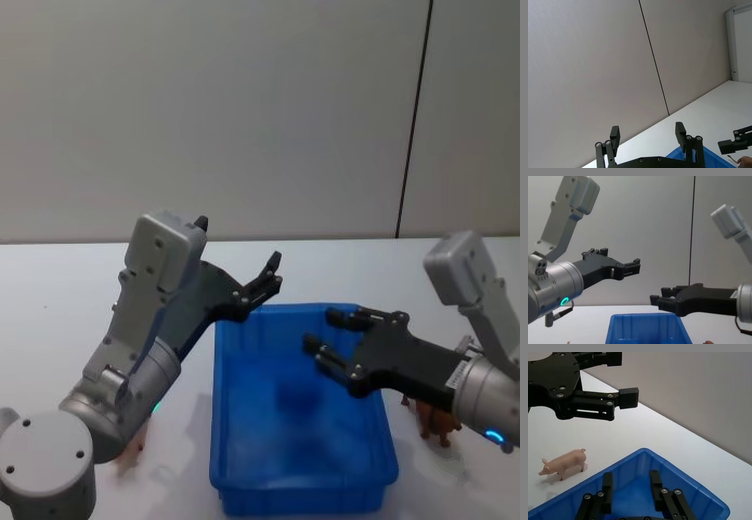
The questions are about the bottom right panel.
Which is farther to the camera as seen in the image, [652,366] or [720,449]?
[652,366]

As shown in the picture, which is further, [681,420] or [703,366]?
[681,420]

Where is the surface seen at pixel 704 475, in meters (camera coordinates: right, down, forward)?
(0.140, 0.086, 0.425)

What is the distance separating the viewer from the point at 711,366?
1.494 feet

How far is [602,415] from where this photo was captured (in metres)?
0.17

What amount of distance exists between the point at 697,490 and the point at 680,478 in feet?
0.10

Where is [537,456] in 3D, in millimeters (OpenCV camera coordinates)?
(-230, 47, 408)

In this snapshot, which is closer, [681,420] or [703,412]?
[703,412]

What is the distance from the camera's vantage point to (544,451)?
0.42 m

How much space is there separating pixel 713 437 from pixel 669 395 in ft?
0.57

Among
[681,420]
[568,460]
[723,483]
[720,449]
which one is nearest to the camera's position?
[568,460]

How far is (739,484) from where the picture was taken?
0.41 metres

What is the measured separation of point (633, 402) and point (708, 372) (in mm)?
362

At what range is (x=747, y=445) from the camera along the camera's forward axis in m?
0.47

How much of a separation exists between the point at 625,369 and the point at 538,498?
1.660ft

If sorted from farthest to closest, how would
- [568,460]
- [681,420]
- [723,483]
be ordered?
[681,420] > [723,483] > [568,460]

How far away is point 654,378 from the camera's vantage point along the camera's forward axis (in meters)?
0.59

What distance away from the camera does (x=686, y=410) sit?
55.1cm

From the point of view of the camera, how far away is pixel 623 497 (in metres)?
0.35

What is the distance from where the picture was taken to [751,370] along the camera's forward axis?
0.40m

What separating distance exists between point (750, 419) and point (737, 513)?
21.0cm

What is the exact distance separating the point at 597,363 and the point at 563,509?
21.0 centimetres

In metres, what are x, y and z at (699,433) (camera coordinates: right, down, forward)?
(0.168, -0.007, 0.549)
